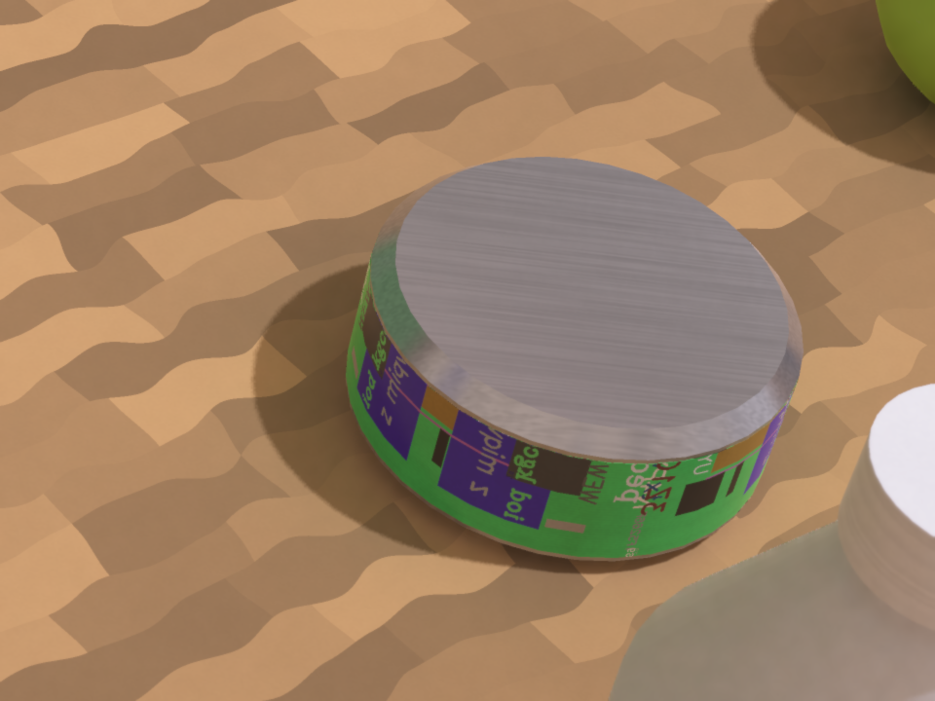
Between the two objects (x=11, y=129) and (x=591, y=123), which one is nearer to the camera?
(x=11, y=129)

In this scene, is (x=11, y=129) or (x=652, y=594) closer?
(x=652, y=594)

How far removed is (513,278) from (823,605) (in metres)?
0.214

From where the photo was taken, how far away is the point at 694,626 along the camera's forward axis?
37.3 cm

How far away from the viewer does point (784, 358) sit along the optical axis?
562 millimetres

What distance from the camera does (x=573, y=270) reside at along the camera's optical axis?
0.568 metres

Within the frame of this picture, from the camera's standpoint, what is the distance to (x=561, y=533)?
0.550 metres

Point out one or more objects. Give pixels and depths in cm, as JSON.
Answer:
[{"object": "can", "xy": [572, 358], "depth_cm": 54.9}]

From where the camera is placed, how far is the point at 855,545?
34.7 cm

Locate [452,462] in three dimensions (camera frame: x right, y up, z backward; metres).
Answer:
(-0.003, -0.021, -0.548)

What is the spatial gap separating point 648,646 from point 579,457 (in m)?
0.159

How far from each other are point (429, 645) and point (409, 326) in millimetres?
59

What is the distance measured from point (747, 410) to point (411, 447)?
0.063 metres

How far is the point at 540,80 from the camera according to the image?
2.198ft

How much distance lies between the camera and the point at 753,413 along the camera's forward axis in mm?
551

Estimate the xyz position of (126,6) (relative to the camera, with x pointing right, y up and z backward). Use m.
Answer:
(-0.076, 0.076, -0.659)

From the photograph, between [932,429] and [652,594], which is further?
[652,594]

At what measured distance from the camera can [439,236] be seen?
22.32 inches
